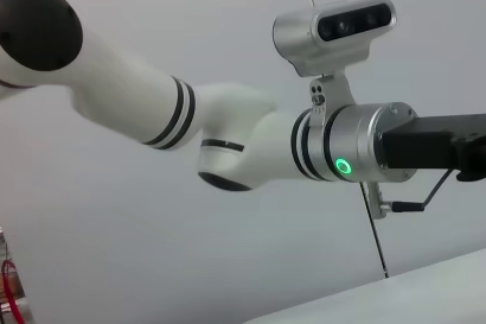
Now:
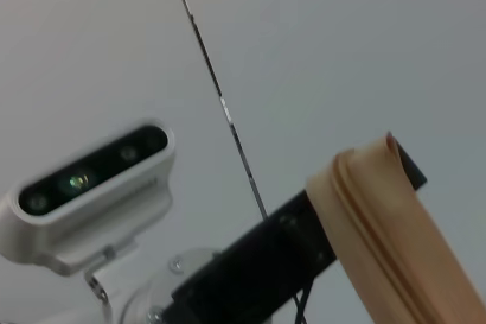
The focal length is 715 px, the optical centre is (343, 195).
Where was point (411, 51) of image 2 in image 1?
[484, 4]
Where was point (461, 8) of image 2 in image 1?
out of view
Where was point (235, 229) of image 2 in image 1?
hidden
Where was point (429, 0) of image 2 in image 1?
out of view
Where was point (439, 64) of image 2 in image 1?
out of view
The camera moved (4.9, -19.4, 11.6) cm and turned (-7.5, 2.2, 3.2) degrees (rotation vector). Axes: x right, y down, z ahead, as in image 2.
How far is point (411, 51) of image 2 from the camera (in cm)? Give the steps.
Match in image 1: (484, 4)
Lens distortion: small
Without the rotation = (484, 4) rotated by (7.5, -2.2, -3.2) degrees = (447, -106)
Disparity in y = -106 − 51 = -157 px
Pixels from centre = -106 − 195 = -301 px
Depth = (focal length × move down − pixels from centre × move ahead) / disparity = (715 × (-19.4) − (-301) × 11.6) / (-157) = (-13871 − (-3491.6)) / (-157) = -10379.4 / (-157) = 66.1 cm
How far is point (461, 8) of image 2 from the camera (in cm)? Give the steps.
Match in image 1: out of view, so can't triangulate
Estimated depth ≈ 66.2 cm
